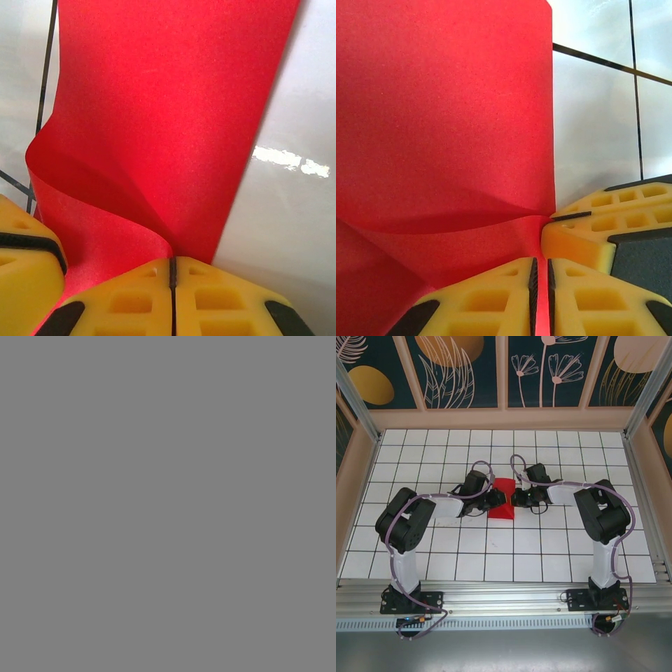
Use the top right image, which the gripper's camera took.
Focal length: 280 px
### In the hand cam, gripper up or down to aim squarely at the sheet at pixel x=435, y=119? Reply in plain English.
Up.

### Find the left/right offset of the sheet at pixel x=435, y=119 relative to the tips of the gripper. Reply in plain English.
My estimate is 1.5 inches to the left.

